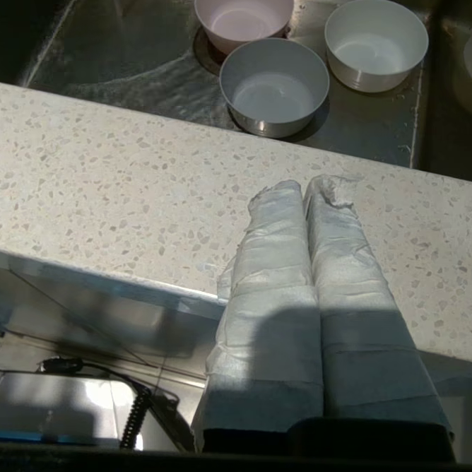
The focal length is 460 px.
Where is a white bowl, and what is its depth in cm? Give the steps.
Position in the image: (377, 38)
Edges: (326, 45), (427, 45)
Span in the image = 427 − 326 = 101 px
True span ≈ 11.9 cm
Distance = focal length × true span ÷ span in the image = 460 × 11.9 ÷ 101 = 54.2 cm
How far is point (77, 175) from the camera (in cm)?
24.5
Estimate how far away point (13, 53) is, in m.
0.527
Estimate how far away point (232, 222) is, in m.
0.237
